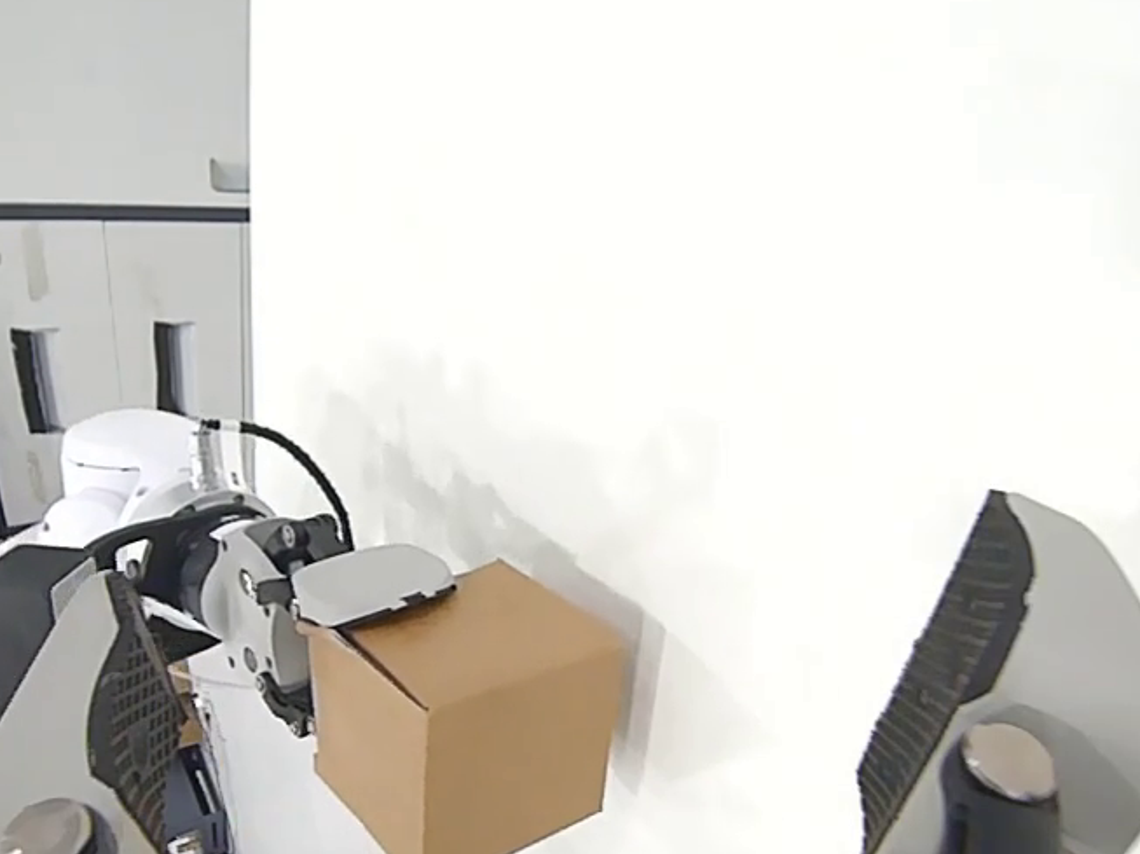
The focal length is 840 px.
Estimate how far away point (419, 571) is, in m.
0.326
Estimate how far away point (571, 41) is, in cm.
29.8
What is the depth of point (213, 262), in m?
0.883
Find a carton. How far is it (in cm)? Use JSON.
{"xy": [472, 722], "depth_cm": 27.1}
